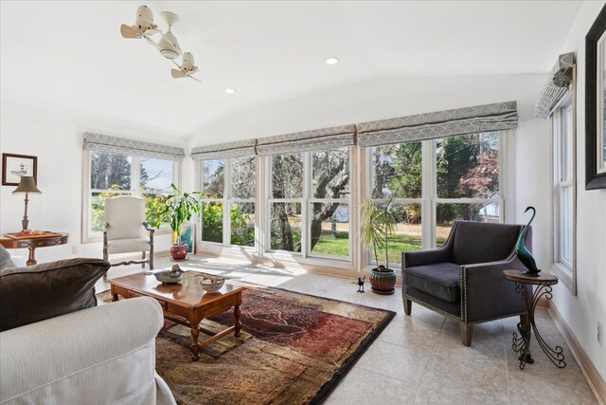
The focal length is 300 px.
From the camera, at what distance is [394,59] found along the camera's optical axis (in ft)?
11.0

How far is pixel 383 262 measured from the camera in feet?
13.5

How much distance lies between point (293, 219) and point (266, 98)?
199 centimetres

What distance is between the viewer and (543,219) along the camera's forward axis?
3.05m

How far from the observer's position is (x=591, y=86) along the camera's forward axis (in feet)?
6.13

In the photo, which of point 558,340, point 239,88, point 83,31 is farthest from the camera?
point 239,88

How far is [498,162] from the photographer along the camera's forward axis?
136 inches

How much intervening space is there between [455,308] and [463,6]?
2307 mm

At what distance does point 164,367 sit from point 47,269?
123 cm

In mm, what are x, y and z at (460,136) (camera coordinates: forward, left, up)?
(3619, -1912, 804)

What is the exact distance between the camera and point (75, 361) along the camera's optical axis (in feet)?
3.42

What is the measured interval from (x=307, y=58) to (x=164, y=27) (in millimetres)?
1503

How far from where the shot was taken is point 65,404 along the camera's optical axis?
103 centimetres

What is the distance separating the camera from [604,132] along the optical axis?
1729 mm

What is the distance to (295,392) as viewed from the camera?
1769 millimetres

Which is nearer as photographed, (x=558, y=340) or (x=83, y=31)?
(x=558, y=340)

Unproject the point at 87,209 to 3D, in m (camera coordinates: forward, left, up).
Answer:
(4.75, 3.43, -0.11)

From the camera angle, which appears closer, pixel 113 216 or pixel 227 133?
pixel 113 216

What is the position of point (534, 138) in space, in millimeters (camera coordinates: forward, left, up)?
(3123, -2423, 664)

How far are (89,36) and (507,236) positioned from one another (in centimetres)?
444

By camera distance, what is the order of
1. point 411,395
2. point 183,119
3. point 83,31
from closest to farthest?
point 411,395, point 83,31, point 183,119

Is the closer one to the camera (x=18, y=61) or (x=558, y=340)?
(x=558, y=340)

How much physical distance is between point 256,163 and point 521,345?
422cm
